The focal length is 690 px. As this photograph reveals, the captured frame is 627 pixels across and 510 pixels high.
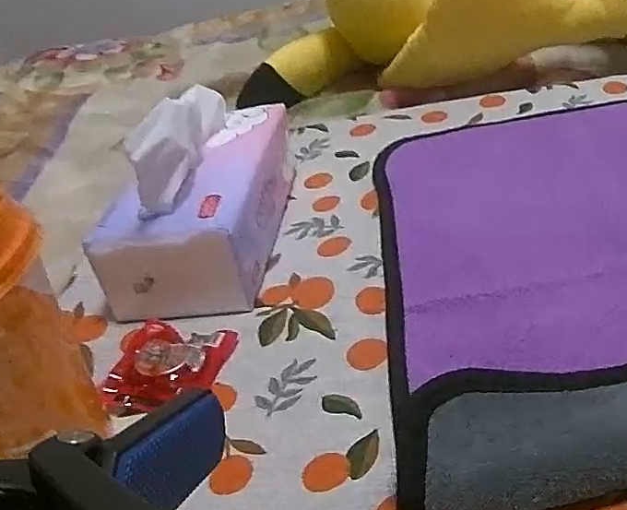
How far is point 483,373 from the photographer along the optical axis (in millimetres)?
261

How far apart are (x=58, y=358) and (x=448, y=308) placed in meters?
0.188

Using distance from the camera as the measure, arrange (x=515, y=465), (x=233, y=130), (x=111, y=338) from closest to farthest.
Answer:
(x=515, y=465) < (x=111, y=338) < (x=233, y=130)

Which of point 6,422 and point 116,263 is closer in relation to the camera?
point 6,422

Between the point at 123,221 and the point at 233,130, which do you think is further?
the point at 233,130

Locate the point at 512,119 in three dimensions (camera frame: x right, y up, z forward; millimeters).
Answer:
(147, 102, 491)

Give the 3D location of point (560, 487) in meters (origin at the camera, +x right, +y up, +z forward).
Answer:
(0.086, -0.085, 0.225)

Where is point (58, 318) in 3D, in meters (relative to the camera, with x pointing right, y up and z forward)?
(-0.108, -0.026, 0.273)

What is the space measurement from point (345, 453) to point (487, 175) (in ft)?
0.736

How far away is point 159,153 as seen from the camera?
13.86 inches

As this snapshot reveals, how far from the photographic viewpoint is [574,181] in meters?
0.404

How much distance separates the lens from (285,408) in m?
0.317

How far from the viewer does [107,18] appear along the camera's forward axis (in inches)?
67.65

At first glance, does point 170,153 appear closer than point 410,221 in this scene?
Yes

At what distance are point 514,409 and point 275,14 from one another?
2.641ft

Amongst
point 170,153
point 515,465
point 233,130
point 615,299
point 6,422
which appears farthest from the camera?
point 233,130

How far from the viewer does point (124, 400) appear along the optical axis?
337 millimetres

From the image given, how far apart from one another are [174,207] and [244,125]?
0.096 meters

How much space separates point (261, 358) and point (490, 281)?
12.4 cm

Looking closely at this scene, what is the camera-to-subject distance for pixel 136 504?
0.083m

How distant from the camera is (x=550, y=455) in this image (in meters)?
0.231

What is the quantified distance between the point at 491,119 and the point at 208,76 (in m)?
0.405

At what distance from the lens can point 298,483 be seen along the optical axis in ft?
0.913
